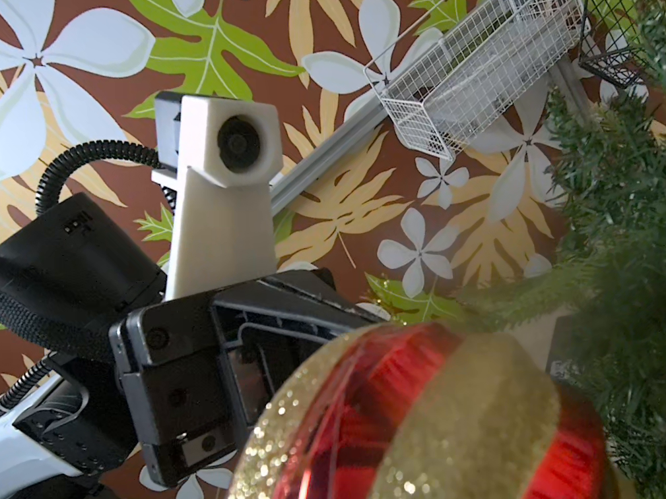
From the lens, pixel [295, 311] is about 16.8cm away.
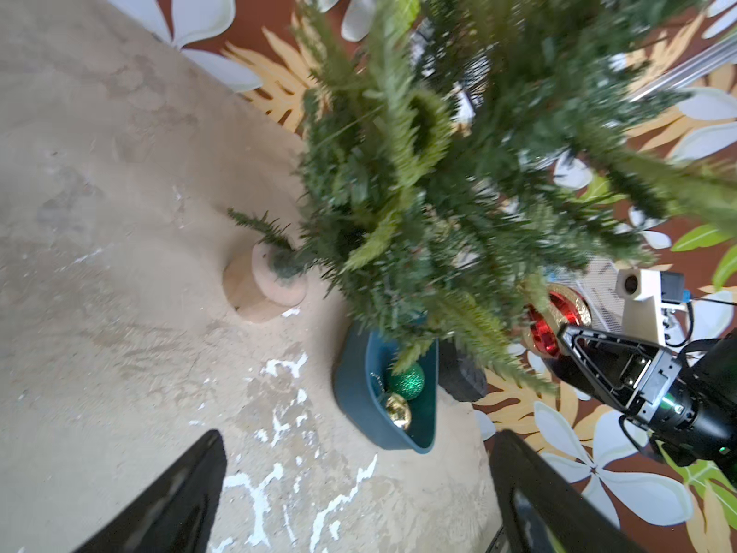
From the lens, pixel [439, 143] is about 16.0cm away.
